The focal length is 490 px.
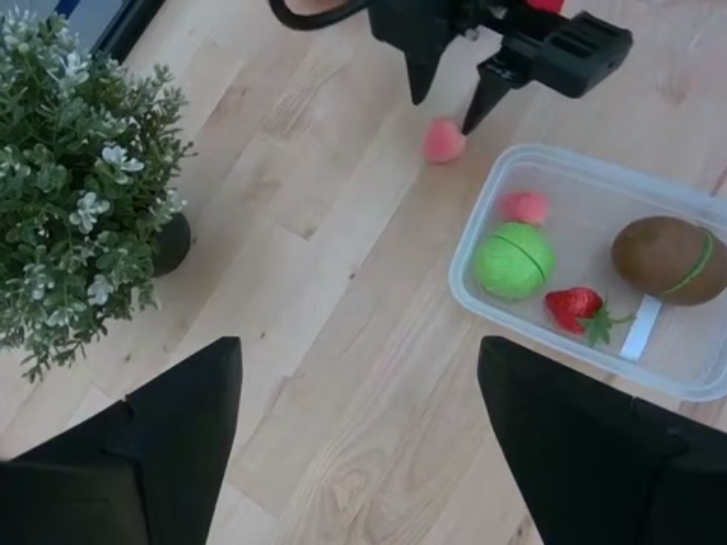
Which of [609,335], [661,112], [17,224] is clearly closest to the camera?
[17,224]

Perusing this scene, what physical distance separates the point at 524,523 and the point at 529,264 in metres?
0.175

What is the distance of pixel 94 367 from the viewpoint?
0.391 meters

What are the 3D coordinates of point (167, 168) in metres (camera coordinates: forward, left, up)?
(0.280, 0.116, 0.061)

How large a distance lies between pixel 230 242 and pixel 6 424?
0.819 ft

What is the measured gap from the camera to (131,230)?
10.96 inches

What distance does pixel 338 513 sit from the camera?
351 mm

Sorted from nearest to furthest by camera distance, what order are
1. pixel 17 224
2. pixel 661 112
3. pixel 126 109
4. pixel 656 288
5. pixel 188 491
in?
pixel 188 491, pixel 17 224, pixel 126 109, pixel 656 288, pixel 661 112

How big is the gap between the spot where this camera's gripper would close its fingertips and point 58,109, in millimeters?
218

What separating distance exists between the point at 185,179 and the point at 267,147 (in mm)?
77

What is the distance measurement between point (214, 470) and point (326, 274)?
30.4 centimetres

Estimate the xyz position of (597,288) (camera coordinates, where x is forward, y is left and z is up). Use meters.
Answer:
(0.363, -0.165, -0.011)

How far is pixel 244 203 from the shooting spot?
1.332ft

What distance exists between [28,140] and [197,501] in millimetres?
239

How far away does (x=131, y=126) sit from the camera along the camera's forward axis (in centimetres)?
27.2

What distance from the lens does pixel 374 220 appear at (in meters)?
0.391

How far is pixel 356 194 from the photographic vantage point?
39.7 centimetres

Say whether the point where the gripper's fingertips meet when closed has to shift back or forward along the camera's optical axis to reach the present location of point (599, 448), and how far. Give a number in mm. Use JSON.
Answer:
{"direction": "back", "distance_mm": 39}

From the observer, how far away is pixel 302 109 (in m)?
0.417

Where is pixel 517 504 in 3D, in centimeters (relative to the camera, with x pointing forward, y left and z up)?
(34.2, -10.4, -15.9)

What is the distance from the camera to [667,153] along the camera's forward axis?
1.241 feet

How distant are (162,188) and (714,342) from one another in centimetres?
37.2

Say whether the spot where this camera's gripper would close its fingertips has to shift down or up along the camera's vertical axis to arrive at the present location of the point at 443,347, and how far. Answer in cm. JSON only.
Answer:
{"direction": "down", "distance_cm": 3.5}

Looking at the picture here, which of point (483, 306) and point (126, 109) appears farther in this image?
point (483, 306)

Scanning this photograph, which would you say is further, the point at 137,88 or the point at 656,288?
the point at 656,288

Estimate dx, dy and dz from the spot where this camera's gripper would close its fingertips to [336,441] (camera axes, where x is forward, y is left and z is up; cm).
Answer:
(25.2, 2.0, -10.5)

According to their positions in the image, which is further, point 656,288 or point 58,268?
point 656,288
